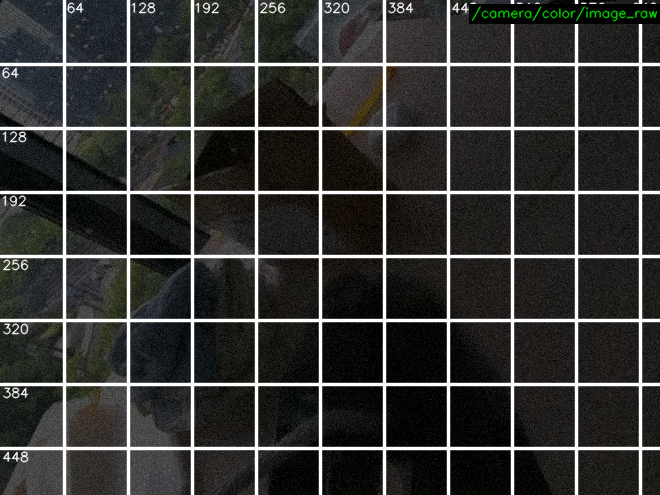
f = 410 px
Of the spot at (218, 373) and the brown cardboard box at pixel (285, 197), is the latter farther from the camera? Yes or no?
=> no
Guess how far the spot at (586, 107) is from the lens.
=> ~25.1 cm
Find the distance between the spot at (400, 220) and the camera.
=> ~32.7 cm
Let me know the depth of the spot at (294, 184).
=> ~28.6 cm
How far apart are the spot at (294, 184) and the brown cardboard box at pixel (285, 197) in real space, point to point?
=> ~1.2 cm
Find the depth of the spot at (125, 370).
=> ~32.9 cm
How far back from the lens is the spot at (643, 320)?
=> ~17.9 cm
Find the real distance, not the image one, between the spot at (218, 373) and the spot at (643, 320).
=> ~28.0 cm
